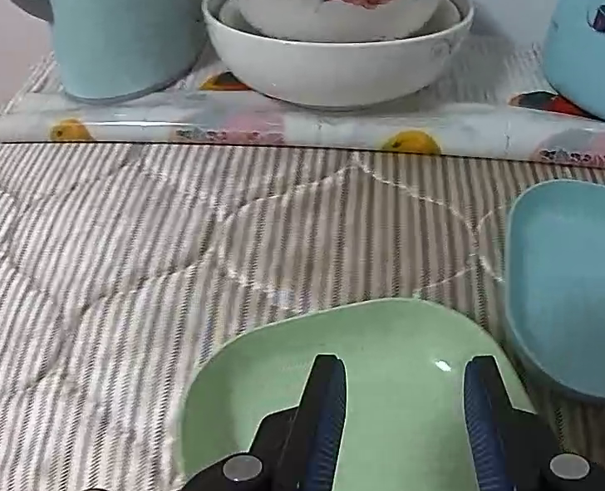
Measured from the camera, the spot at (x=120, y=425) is 23 centimetres away.
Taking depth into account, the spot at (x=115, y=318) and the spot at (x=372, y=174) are 18 centimetres apart.
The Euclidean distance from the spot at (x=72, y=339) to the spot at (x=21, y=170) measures 16 centimetres.
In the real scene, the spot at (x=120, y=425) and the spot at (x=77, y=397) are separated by 3 centimetres, point to point.
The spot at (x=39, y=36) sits 49 centimetres from the camera.
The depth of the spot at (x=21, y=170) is 35 centimetres.
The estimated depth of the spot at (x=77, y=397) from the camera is 24 centimetres.
